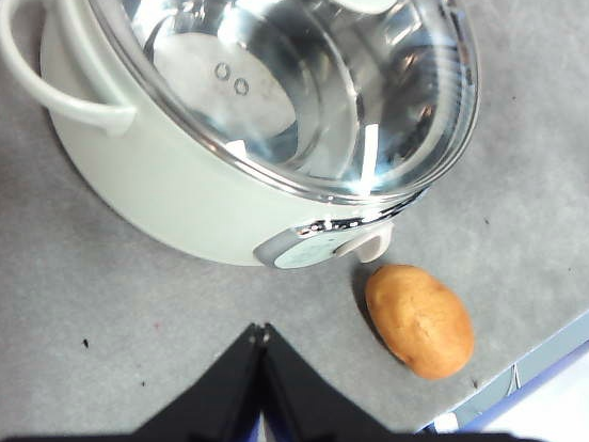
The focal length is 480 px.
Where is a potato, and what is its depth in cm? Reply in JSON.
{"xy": [420, 320], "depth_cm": 35.5}
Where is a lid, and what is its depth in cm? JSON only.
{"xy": [340, 105], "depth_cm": 38.1}
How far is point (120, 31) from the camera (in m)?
0.199
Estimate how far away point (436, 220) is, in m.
0.457
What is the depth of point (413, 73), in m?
0.338
